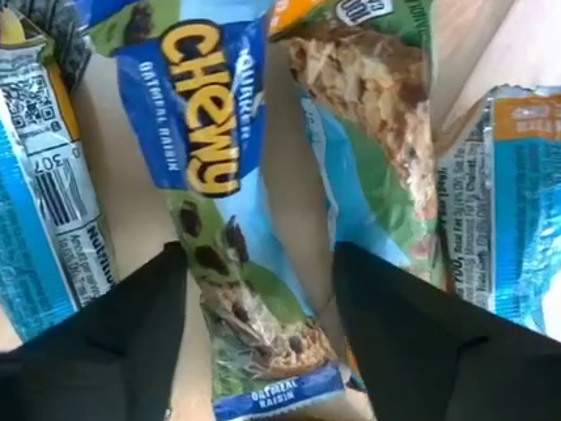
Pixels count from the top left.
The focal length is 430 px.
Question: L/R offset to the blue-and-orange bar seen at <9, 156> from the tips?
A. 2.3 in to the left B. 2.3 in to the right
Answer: A.

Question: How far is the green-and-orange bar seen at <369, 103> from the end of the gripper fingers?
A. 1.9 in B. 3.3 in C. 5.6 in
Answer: A.

